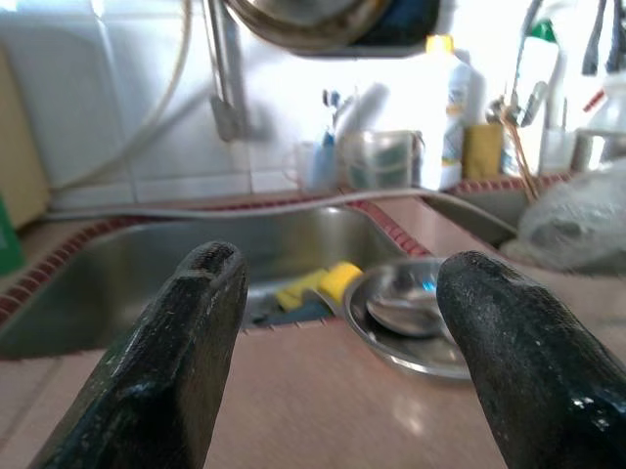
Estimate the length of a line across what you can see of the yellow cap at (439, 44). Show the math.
Actual span ≈ 3.8 cm
Edge pixels: (426, 44), (453, 44)
Span in pixels = 453 − 426 = 27 px
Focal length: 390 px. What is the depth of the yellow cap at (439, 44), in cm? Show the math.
Distance = focal length × actual span / span in pixels = 390 × 3.8 / 27 = 54.9 cm
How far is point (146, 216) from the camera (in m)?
0.585
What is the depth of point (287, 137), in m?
0.657
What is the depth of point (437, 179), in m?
0.619
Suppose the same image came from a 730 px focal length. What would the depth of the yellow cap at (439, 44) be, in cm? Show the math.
Distance = focal length × actual span / span in pixels = 730 × 3.8 / 27 = 102.7 cm
